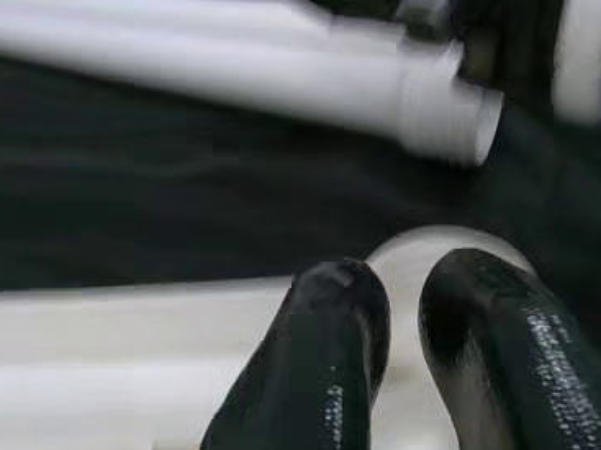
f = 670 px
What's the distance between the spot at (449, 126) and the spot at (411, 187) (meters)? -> 0.029 m
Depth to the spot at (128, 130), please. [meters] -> 0.313 m
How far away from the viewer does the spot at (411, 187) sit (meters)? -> 0.262 m
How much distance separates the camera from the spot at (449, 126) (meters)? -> 0.264 m
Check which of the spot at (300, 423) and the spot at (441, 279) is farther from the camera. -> the spot at (441, 279)
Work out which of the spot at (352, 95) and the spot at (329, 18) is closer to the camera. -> the spot at (329, 18)
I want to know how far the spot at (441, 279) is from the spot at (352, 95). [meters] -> 0.203 m
